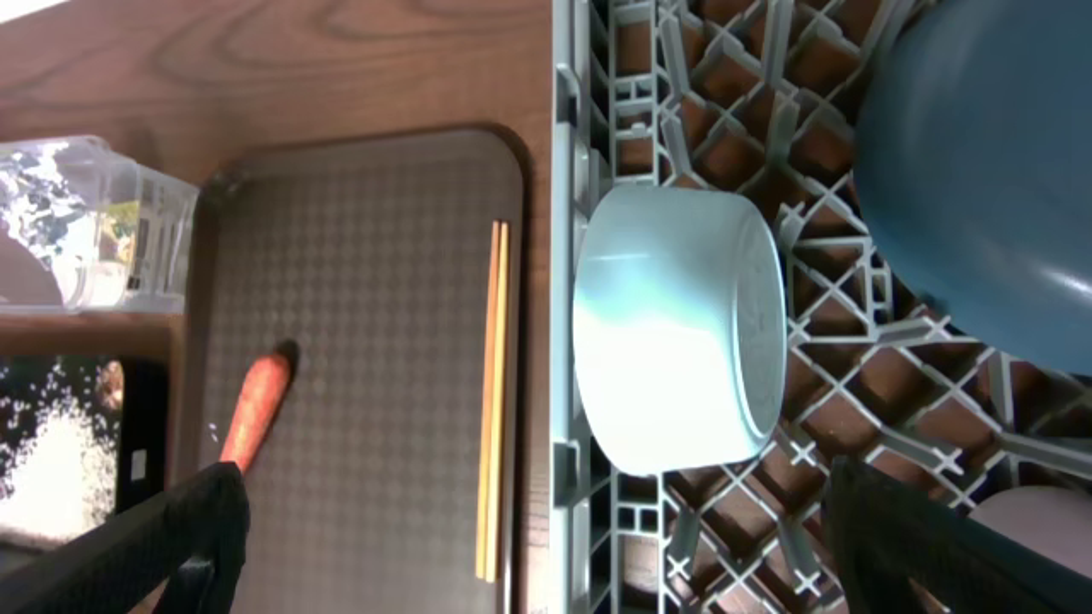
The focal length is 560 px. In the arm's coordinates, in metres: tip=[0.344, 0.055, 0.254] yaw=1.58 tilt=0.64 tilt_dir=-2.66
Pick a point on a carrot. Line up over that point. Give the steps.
Carrot: at (270, 369)
Going straight down, the gripper lands at: (637, 444)
Gap right in the picture ~ -0.301 m
Gap up in the picture ~ 0.027 m
Picture right, in the arm's axes = (cos(yaw), sin(yaw)) = (cos(1.58), sin(1.58)) = (-0.009, 1.000)
Picture up, in the arm's axes = (-sin(yaw), cos(yaw)) = (-1.000, -0.009)
Move = gap right * picture right + gap up * picture up = -0.301 * (-0.009, 1.000) + 0.027 * (-1.000, -0.009) = (-0.024, -0.301) m
Target = tip + move = (0.344, 0.055) + (-0.024, -0.301) = (0.320, -0.246) m
Length of the move = sqrt((-0.024)**2 + (-0.301)**2) = 0.302 m
Lined up before the move (within 0.02 m)? 0.302 >= 0.02, so no
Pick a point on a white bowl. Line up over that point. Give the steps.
White bowl: at (679, 290)
Going straight down, the gripper lands at: (637, 444)
Gap right in the picture ~ 0.017 m
Gap up in the picture ~ 0.050 m
Picture right, in the arm's axes = (cos(yaw), sin(yaw)) = (cos(1.58), sin(1.58)) = (-0.009, 1.000)
Picture up, in the arm's axes = (-sin(yaw), cos(yaw)) = (-1.000, -0.009)
Move = gap right * picture right + gap up * picture up = 0.017 * (-0.009, 1.000) + 0.050 * (-1.000, -0.009) = (-0.050, 0.017) m
Target = tip + move = (0.344, 0.055) + (-0.050, 0.017) = (0.294, 0.072) m
Length of the move = sqrt((-0.050)**2 + 0.017**2) = 0.053 m
Lined up before the move (within 0.02 m)? 0.053 >= 0.02, so no
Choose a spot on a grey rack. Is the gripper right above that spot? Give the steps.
Grey rack: at (627, 111)
Going straight down, the gripper lands at: (637, 444)
Gap right in the picture ~ -0.027 m
Gap up in the picture ~ 0.195 m
Picture right, in the arm's axes = (cos(yaw), sin(yaw)) = (cos(1.58), sin(1.58)) = (-0.009, 1.000)
Picture up, in the arm's axes = (-sin(yaw), cos(yaw)) = (-1.000, -0.009)
Move = gap right * picture right + gap up * picture up = -0.027 * (-0.009, 1.000) + 0.195 * (-1.000, -0.009) = (-0.195, -0.029) m
Target = tip + move = (0.344, 0.055) + (-0.195, -0.029) = (0.149, 0.026) m
Length of the move = sqrt((-0.195)**2 + (-0.029)**2) = 0.197 m
Lined up (within 0.02 m)? 0.197 >= 0.02, so no
